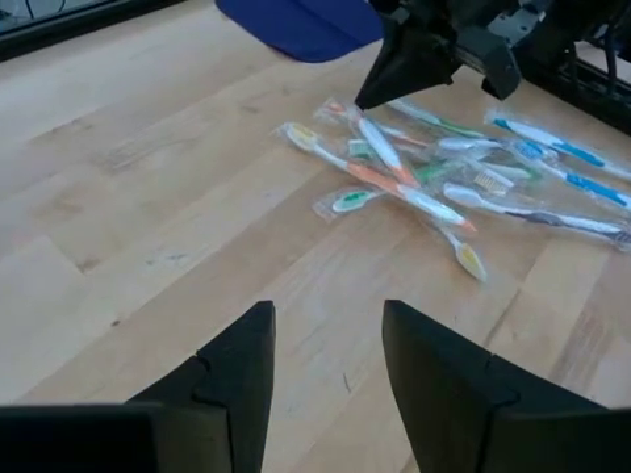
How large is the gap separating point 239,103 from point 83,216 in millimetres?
188

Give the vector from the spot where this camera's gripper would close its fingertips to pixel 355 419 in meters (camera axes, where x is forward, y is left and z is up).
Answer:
(0.152, -0.022, -0.093)

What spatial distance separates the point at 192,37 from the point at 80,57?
120mm

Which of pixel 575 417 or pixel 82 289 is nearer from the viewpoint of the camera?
pixel 575 417

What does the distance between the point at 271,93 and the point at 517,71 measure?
225 mm

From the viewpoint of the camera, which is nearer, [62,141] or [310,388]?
[310,388]

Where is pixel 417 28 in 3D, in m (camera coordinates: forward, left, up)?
(0.352, -0.082, 0.169)

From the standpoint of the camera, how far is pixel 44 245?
28.8 cm

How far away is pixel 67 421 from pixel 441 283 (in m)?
0.32

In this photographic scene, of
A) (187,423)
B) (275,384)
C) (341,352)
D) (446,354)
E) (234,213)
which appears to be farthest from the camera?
(234,213)

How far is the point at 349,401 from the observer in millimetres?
268

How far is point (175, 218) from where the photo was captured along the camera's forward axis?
1.058 feet

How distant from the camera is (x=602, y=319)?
0.34 meters

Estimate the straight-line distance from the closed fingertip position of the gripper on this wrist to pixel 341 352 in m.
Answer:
0.19

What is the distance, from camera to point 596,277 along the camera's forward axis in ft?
1.21

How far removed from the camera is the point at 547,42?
20.68 inches

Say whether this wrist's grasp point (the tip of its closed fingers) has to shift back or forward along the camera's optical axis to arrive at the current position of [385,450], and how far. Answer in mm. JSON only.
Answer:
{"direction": "forward", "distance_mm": 146}

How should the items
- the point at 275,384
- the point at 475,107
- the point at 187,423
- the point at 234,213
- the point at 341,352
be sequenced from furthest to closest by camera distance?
the point at 475,107, the point at 234,213, the point at 341,352, the point at 275,384, the point at 187,423

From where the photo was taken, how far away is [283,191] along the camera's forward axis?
360 mm

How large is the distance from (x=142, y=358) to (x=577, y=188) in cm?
42.3

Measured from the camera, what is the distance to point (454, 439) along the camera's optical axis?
0.07 metres

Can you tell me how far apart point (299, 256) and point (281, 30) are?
0.32 m

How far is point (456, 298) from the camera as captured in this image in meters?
0.33

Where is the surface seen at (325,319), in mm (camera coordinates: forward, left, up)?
(298, -6, -58)

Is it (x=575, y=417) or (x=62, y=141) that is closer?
(x=575, y=417)

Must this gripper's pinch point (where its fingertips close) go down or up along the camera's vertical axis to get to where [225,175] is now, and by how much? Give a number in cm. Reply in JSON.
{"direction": "up", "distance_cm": 7.2}

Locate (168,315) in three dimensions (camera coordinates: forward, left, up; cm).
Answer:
(27.6, 9.8, -5.3)
